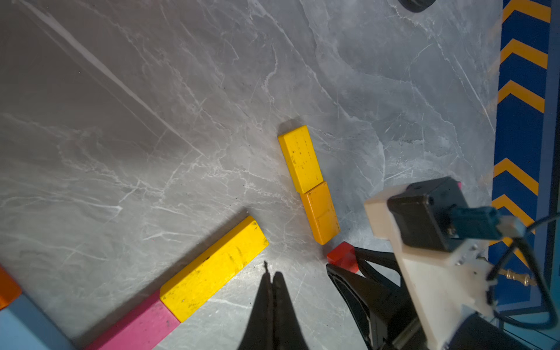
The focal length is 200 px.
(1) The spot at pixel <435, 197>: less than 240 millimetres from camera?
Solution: yes
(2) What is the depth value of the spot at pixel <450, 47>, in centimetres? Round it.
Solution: 32 centimetres from the camera.
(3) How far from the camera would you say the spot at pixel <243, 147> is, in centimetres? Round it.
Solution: Looks like 18 centimetres.
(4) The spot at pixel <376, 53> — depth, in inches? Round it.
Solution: Somewhere near 10 inches.
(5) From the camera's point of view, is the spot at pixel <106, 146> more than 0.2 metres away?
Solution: no
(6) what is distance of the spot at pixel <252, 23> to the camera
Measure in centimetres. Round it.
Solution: About 18 centimetres.
